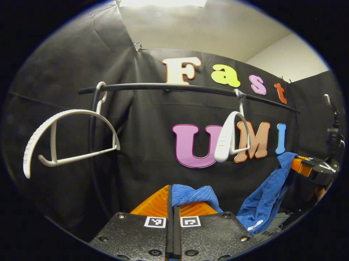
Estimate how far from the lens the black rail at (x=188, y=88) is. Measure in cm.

Maybe 24.8 centimeters.

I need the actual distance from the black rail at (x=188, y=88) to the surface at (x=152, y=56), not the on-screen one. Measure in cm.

It's about 72.7 centimeters.

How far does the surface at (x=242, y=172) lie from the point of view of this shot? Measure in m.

I'd say 0.625 meters.

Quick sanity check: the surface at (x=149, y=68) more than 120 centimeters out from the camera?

Nope.

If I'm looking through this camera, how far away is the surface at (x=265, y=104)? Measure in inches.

Approximately 25.9 inches.

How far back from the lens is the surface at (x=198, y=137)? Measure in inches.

About 25.8 inches.

